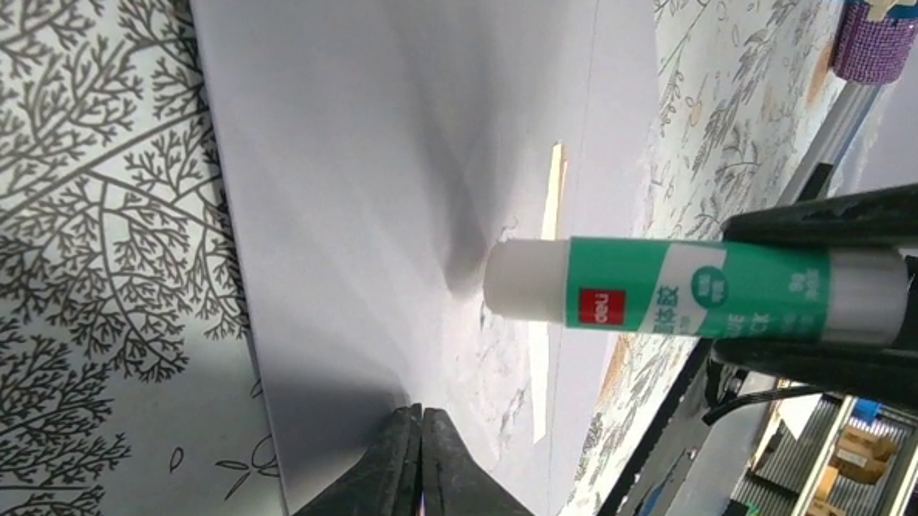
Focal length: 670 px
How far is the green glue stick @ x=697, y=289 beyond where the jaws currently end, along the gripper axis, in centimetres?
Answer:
0.6
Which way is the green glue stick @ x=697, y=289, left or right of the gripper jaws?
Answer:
right
